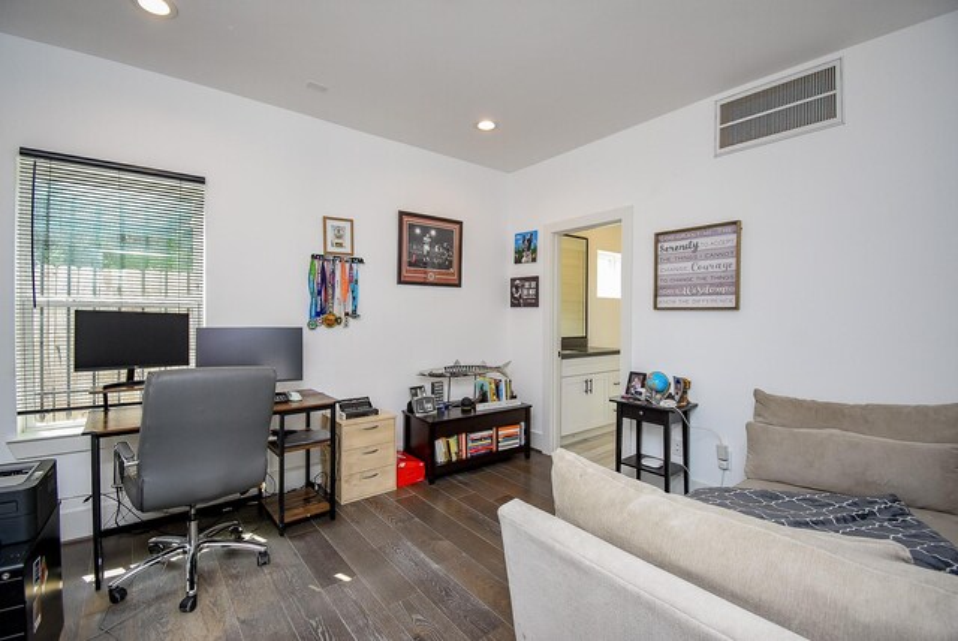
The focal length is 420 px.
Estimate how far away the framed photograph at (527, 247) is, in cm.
423.4
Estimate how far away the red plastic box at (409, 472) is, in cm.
330.0
